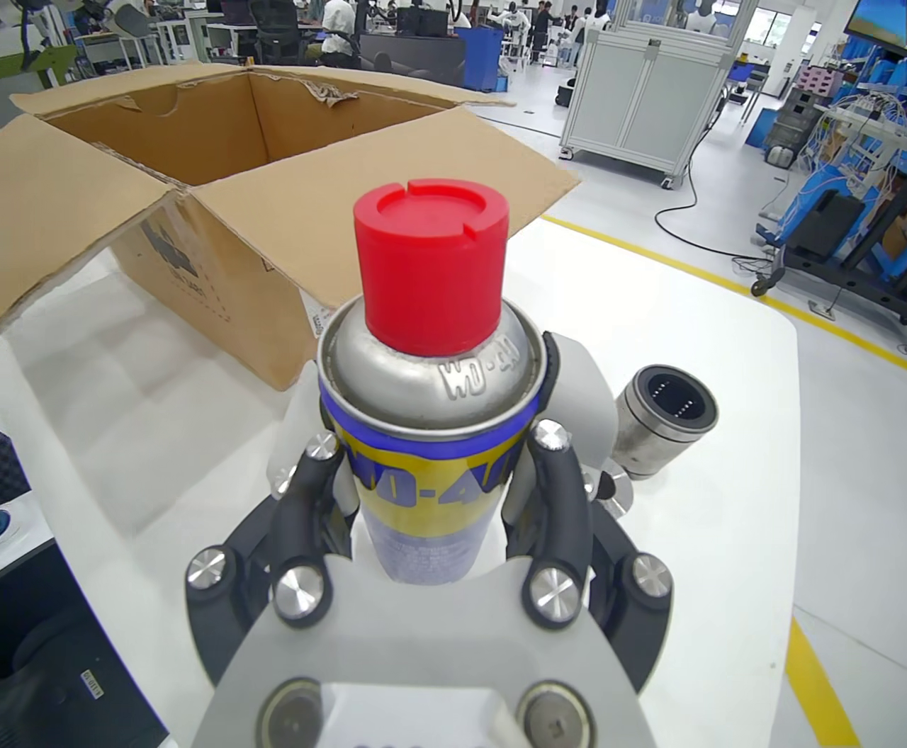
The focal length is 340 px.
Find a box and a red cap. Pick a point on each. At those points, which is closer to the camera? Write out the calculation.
Box: pixel (353, 177), depth: about 18.2 cm
Red cap: pixel (430, 265), depth: about 6.4 cm
Depths: 6.4 < 18.2
Closer: red cap
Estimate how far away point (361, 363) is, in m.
0.080
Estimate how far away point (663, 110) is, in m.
2.139
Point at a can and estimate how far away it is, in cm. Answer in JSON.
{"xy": [433, 426], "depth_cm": 7.7}
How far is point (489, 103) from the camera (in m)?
0.305
